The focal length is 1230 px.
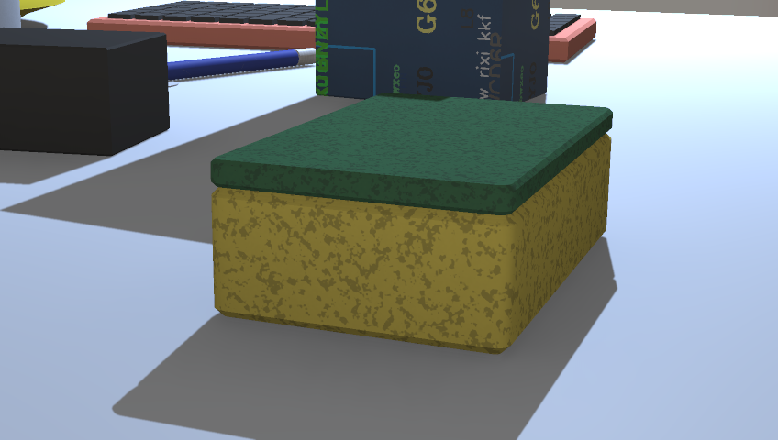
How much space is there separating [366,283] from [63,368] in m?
0.062

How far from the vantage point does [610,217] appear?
355mm

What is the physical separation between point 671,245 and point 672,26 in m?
0.611

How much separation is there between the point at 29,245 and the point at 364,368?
123 millimetres

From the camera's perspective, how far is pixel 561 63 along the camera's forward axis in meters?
0.690

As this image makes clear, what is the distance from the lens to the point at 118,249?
31.8 centimetres

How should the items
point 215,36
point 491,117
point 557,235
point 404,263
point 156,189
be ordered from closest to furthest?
point 404,263
point 557,235
point 491,117
point 156,189
point 215,36

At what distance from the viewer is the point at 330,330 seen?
25.9cm

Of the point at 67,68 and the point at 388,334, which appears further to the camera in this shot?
the point at 67,68

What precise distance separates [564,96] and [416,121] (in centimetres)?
28.1

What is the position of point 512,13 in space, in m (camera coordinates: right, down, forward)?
(0.053, -0.089, 0.529)

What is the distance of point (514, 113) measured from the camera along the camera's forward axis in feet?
1.043

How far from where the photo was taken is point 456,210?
24.1 cm

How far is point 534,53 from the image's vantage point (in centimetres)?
56.0

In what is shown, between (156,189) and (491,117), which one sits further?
(156,189)

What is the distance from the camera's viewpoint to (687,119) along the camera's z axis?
51.6 cm

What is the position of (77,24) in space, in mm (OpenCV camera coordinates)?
(-222, -139, 877)
